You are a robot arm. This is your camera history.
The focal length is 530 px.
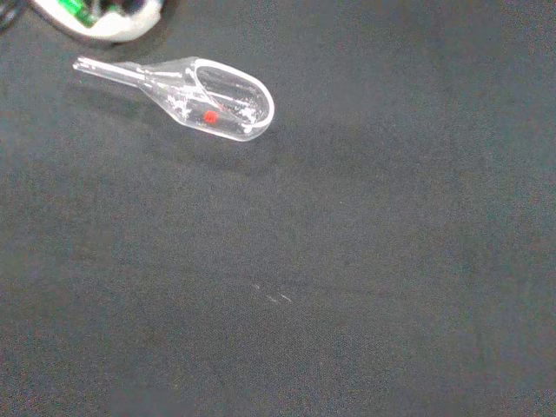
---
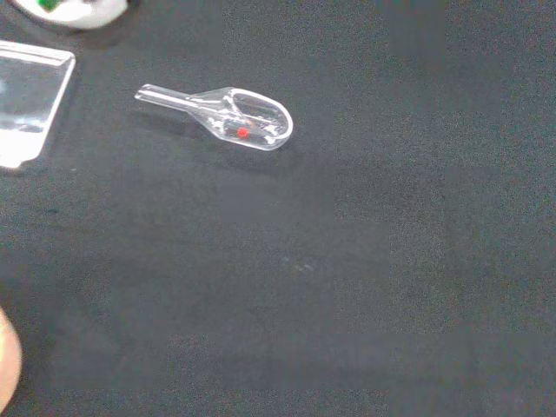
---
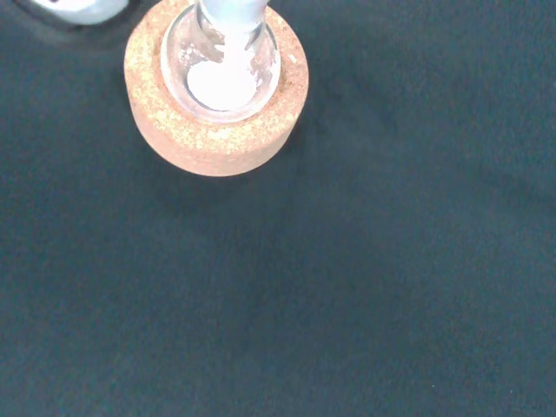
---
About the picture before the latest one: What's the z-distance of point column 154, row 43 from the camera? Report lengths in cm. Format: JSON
{"answer_cm": 40.8}
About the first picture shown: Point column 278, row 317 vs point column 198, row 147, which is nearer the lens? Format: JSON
{"answer": "point column 278, row 317"}
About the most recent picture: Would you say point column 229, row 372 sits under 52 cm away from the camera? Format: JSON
{"answer": true}
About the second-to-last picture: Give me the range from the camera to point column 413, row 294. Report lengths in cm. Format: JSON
{"answer_cm": 33.0}
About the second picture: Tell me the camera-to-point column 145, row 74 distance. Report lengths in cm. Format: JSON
{"answer_cm": 38.9}
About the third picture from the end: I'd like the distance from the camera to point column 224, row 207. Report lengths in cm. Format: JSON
{"answer_cm": 27.2}
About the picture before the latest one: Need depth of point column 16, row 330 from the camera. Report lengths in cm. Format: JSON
{"answer_cm": 27.4}
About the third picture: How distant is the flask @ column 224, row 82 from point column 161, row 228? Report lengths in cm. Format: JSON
{"answer_cm": 7.0}
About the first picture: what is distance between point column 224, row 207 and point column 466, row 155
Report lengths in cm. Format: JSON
{"answer_cm": 15.6}
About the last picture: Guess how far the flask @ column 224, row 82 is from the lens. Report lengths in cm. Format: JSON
{"answer_cm": 22.1}
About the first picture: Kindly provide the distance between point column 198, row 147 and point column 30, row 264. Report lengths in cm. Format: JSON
{"answer_cm": 10.2}
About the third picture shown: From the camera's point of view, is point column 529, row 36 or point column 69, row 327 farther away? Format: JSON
{"answer": "point column 529, row 36"}
